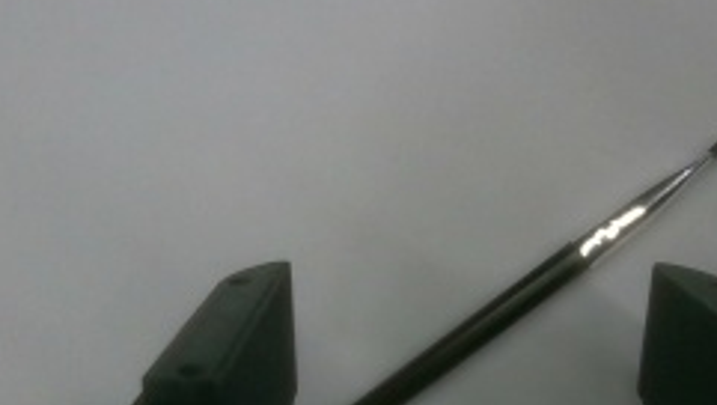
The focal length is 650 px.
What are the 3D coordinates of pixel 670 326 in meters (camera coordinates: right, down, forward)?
(0.041, 0.016, 0.080)

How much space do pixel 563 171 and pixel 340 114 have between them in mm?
47

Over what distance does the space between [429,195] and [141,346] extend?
0.07 m

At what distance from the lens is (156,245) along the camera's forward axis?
137 millimetres

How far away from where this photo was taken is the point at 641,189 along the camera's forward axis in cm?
12.2

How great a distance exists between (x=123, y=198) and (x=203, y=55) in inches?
1.37

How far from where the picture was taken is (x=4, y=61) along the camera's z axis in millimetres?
153

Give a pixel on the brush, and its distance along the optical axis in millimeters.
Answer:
[614, 221], 121 millimeters

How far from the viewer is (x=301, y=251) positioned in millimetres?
131

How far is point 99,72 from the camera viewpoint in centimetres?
14.8

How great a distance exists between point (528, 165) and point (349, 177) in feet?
0.12

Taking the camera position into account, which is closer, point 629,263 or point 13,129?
point 629,263

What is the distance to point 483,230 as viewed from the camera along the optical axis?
0.411ft

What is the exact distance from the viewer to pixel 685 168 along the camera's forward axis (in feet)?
0.40

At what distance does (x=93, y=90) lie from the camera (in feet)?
0.48

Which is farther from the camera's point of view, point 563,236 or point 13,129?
point 13,129

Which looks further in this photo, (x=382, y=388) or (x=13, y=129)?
(x=13, y=129)

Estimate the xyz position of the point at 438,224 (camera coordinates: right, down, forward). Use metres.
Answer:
(0.016, 0.005, 0.127)
